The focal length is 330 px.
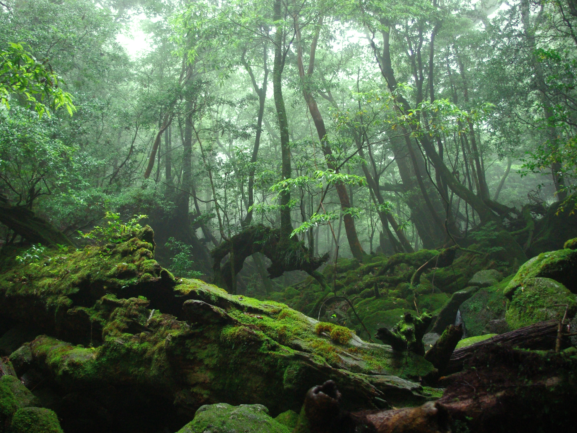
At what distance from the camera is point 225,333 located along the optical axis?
365 centimetres

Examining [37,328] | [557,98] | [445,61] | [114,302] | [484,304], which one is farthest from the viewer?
[445,61]

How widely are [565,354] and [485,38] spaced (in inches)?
624

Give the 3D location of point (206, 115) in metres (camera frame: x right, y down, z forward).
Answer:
(-3.60, -4.43, 14.15)

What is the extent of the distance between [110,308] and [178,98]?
10221mm

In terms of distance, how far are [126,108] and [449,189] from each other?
54.1ft

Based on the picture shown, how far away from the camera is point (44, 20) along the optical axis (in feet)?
38.3

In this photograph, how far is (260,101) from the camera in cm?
1509

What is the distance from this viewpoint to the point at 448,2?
17.6 m

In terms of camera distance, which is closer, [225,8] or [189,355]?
[189,355]

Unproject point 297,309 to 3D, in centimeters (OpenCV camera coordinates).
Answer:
(28, 314, 1096)

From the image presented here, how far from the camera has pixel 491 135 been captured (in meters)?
14.7

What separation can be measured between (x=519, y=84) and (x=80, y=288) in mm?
16513

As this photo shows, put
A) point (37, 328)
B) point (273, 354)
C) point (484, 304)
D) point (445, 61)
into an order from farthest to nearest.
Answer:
1. point (445, 61)
2. point (484, 304)
3. point (37, 328)
4. point (273, 354)

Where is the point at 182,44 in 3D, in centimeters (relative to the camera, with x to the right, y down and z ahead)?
(-455, -737, 1387)

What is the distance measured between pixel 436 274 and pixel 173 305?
913 cm

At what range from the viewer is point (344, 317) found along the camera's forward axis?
29.5 ft

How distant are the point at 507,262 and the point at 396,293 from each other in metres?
4.08

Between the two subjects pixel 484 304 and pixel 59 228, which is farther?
pixel 59 228

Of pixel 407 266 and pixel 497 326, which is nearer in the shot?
pixel 497 326

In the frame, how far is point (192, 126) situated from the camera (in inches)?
422

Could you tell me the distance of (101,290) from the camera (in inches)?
205

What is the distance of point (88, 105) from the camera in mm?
11506
